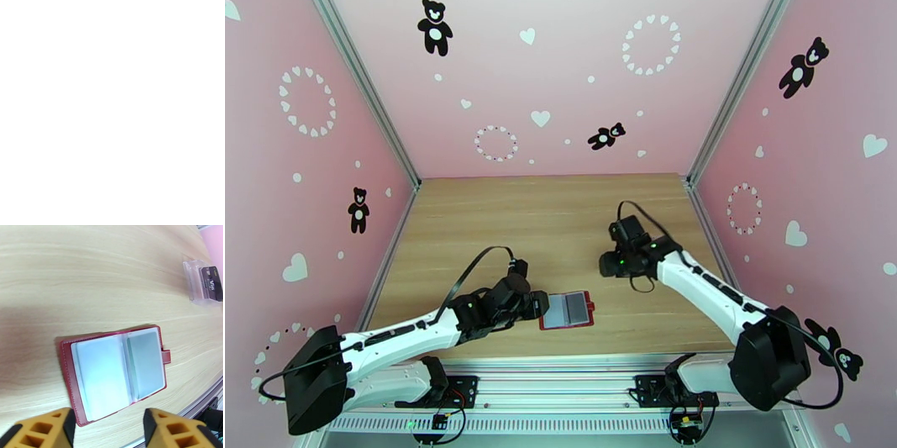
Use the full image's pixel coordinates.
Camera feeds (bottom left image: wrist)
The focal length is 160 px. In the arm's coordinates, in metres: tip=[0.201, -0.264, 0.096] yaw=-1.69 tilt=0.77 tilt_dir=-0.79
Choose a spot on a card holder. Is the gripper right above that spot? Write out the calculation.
Card holder: at (116, 371)
Going straight down, the gripper lands at: (68, 389)
Error right in the picture ~ 0.059 m
Error up in the picture ~ 0.018 m
Picture right, in the arm's axes = (cos(yaw), sin(yaw)) = (cos(-1.69), sin(-1.69)) = (-0.119, -0.993)
Picture up, in the arm's axes = (-sin(yaw), cos(yaw)) = (0.993, -0.119)
Move = error right * picture right + error up * picture up = 0.059 * (-0.119, -0.993) + 0.018 * (0.993, -0.119) = (0.011, -0.061) m
New position = tip + move = (0.201, -0.264) + (0.011, -0.061) = (0.212, -0.325) m
Length of the move = sqrt(0.011**2 + (-0.061)**2) = 0.062 m
Lined up (within 0.02 m)? 0.062 >= 0.02, so no
